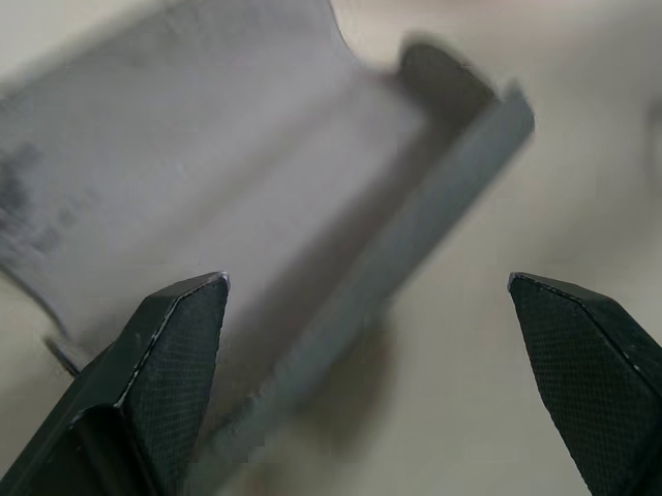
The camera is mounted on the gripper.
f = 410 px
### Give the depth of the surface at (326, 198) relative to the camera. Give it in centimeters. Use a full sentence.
The range from the camera to the surface at (326, 198) is 14.1 cm.

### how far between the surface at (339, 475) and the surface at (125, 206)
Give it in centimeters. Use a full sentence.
The distance separating the surface at (339, 475) and the surface at (125, 206) is roughly 10.4 cm.

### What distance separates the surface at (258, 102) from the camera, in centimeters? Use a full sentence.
The z-distance from the camera to the surface at (258, 102) is 15.2 cm.

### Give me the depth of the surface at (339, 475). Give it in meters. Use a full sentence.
From where the picture was taken, the surface at (339, 475) is about 0.106 m away.

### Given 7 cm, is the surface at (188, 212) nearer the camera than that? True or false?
false

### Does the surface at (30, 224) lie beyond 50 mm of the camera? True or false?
true

